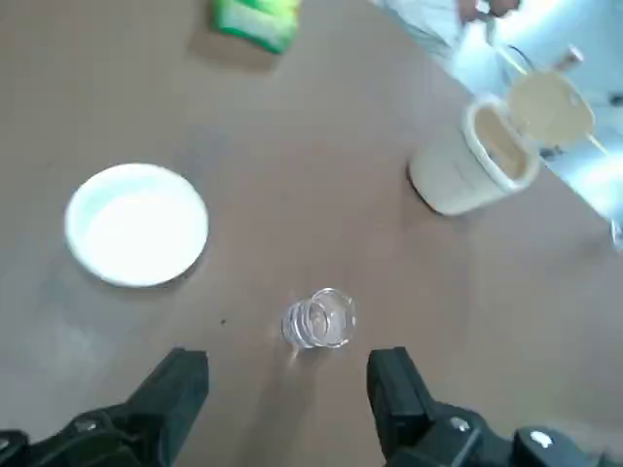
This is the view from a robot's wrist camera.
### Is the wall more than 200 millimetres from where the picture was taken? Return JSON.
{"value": null}

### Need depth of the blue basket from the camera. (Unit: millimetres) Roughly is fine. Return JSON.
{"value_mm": null}

### Tell me how far into the scene the spot at pixel column 323, row 144 sits, measured from the camera. (Unit: millimetres) Roughly is fine. Return JSON.
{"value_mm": 545}

### Where in the image do you see the small round white bowl, and how far from the camera (in millimetres)? Return JSON.
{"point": [136, 223], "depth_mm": 387}

